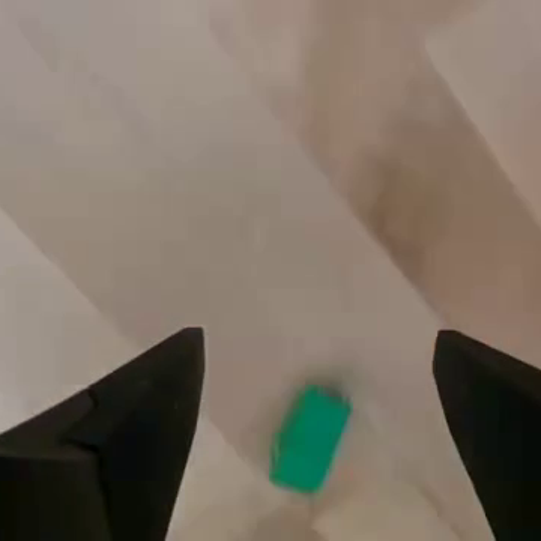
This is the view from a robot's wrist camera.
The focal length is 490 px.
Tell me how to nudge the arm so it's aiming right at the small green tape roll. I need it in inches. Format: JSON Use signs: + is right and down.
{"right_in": 0.0, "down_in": 2.2}
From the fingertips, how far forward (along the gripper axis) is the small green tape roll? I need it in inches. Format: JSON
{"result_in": 1.6}
